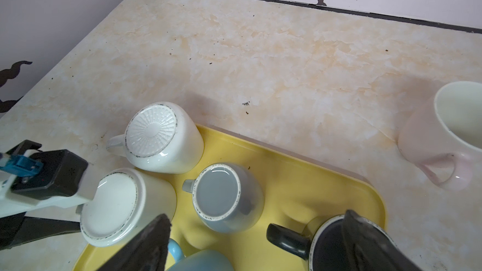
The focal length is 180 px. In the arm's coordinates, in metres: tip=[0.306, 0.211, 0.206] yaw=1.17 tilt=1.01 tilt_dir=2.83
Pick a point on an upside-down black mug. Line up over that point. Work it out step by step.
Upside-down black mug: pixel (330, 251)
Going straight down, the gripper lands at: (271, 231)
Error right in the picture ≈ 0.053 m
Error up in the picture ≈ -0.015 m
Picture right, in the arm's axes = (cos(yaw), sin(yaw)) = (cos(1.17), sin(1.17)) = (0.390, 0.921)
Picture up, in the arm's axes = (-sin(yaw), cos(yaw)) = (-0.921, 0.390)
Move = error right * picture right + error up * picture up = 0.053 * (0.390, 0.921) + (-0.015) * (-0.921, 0.390) = (0.034, 0.043) m
New position = tip + move = (0.306, 0.211) + (0.034, 0.043) = (0.340, 0.254) m
Length of the move = sqrt(0.034^2 + 0.043^2) = 0.055 m
Lined up already (within 0.02 m)? 0.055 >= 0.02, so no
